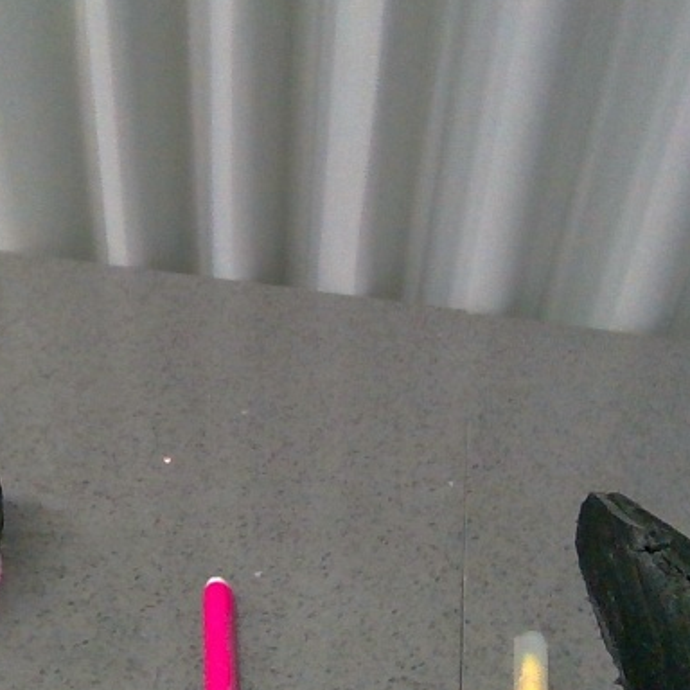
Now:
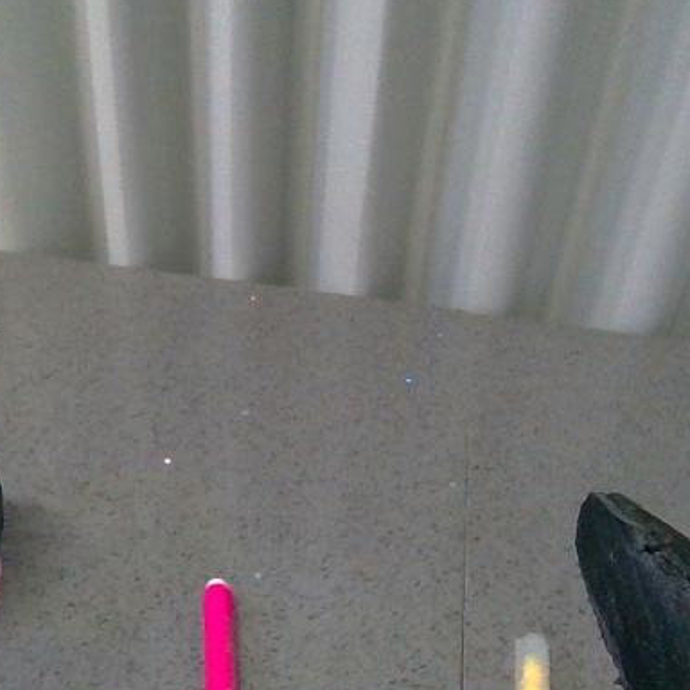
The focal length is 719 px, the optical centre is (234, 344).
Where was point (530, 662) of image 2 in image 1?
[529, 659]
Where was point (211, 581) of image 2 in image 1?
[210, 579]
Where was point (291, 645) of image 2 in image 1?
[291, 644]
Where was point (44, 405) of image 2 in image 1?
[44, 404]
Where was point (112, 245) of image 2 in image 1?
[111, 245]
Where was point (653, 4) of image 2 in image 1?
[651, 3]
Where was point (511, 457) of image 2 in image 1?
[510, 456]
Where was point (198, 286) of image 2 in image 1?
[198, 286]
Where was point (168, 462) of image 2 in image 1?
[167, 461]
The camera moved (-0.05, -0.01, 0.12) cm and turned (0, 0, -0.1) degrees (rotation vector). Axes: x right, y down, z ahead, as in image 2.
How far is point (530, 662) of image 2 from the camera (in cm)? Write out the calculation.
Same point in image 1: (529, 659)
Lens distortion: small
With the camera's turn undone = (529, 659) rotated by (0, 0, 0.1) degrees = (528, 660)
Disparity in x = 528 − 530 = -2 px, too small to triangulate
Estimated depth ≈ 34.6 cm
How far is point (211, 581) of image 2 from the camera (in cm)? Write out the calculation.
Same point in image 1: (210, 579)
Lens distortion: small
With the camera's turn undone = (210, 579) rotated by (0, 0, 0.1) degrees = (210, 579)
Disparity in y = 579 − 581 = -2 px, too small to triangulate
Estimated depth ≈ 38.4 cm
